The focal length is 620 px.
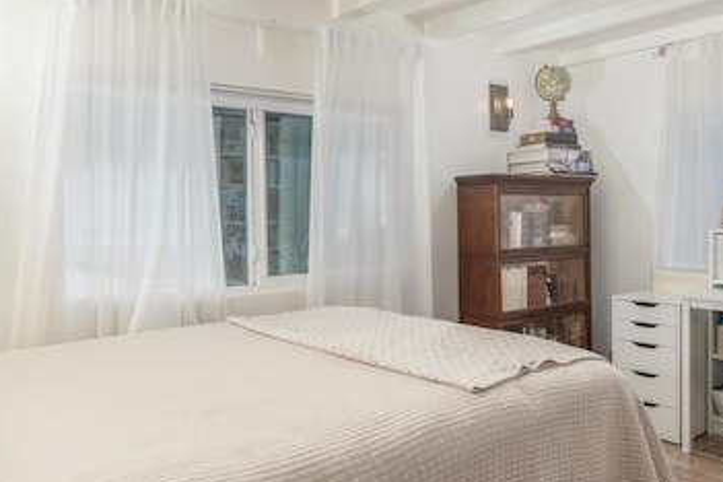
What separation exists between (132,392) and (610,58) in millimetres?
3677

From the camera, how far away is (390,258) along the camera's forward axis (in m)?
3.49

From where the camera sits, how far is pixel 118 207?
104 inches

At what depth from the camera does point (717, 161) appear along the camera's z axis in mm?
3518

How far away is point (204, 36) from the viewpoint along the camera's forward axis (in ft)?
9.33

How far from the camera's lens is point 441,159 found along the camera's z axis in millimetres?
3841

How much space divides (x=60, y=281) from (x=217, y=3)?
1476 millimetres

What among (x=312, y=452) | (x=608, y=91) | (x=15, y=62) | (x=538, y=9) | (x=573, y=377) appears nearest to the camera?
(x=312, y=452)

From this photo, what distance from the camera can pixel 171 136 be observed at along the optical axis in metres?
2.77

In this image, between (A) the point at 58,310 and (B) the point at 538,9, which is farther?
(B) the point at 538,9

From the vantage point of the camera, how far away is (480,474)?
154 cm

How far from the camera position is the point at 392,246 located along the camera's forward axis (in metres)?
3.49

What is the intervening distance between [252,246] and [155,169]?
0.69 m

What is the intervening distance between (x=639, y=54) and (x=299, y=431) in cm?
358

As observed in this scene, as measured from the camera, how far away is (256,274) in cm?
326

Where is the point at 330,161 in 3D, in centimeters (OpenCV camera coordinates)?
(-16, -43, 328)

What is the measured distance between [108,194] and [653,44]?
327 cm

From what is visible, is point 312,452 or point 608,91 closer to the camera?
point 312,452

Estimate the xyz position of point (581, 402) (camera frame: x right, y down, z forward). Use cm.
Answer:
(63, 46, 180)

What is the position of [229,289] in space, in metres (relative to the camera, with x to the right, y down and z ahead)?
(-0.66, 0.23, 3.17)

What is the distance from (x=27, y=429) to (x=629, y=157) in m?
3.76

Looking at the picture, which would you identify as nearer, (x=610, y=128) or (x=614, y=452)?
(x=614, y=452)

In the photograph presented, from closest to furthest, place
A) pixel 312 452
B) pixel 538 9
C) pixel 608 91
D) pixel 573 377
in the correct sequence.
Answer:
pixel 312 452
pixel 573 377
pixel 538 9
pixel 608 91
